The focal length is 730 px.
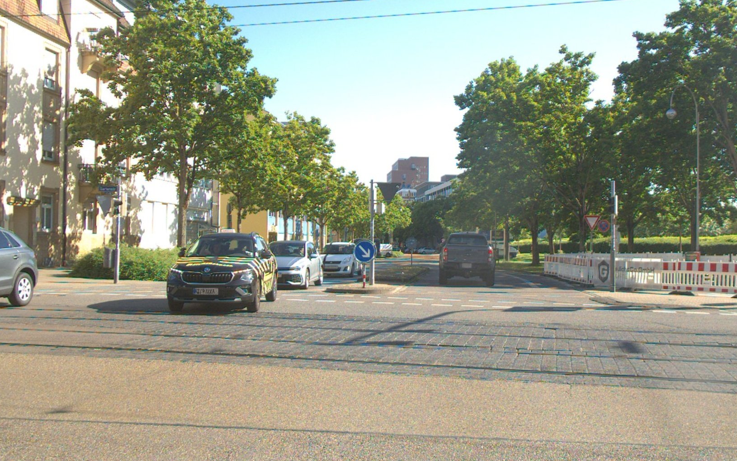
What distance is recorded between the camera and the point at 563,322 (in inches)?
513

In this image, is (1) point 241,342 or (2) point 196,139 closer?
(1) point 241,342

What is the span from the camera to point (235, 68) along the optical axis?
129 feet

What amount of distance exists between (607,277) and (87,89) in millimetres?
24143

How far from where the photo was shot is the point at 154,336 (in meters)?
10.6

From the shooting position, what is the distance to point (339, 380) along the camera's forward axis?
7.43 meters

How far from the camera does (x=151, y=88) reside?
1222 inches

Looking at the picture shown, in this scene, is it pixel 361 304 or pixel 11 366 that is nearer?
pixel 11 366

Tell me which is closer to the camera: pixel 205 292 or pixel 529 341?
pixel 529 341

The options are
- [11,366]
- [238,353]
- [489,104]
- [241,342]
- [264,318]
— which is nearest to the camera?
[11,366]

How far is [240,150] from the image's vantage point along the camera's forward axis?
38407 millimetres

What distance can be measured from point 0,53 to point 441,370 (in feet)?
105

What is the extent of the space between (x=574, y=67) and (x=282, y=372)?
1424 inches

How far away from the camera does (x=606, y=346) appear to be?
984 centimetres

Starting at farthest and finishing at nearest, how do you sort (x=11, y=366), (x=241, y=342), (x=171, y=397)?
1. (x=241, y=342)
2. (x=11, y=366)
3. (x=171, y=397)

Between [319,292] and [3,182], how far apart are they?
20042 mm

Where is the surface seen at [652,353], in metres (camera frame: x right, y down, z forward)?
(3.59, 1.48, 9.16)

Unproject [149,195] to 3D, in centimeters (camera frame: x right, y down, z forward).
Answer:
(-1439, -222, 4844)

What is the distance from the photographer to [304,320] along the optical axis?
12711 mm

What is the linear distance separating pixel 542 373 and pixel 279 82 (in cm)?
3263

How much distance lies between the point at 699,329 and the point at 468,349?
4.90 m

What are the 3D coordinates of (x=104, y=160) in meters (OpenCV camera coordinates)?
(-13.43, -3.37, 37.51)

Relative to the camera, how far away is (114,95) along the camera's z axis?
37.6 meters
